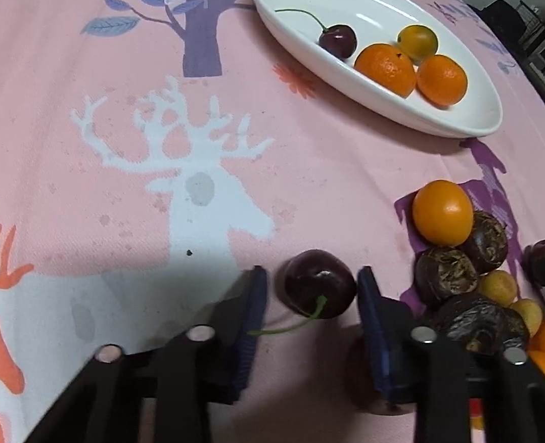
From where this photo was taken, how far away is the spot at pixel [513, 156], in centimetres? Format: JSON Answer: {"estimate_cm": 24}
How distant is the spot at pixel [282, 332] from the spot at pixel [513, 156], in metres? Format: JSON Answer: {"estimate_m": 0.29}
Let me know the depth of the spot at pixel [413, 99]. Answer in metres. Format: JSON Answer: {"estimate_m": 0.21}
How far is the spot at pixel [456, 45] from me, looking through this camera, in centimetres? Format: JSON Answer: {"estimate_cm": 27}
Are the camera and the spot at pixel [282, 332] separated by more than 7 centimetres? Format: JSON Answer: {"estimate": true}
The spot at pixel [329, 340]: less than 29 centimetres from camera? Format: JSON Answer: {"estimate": true}
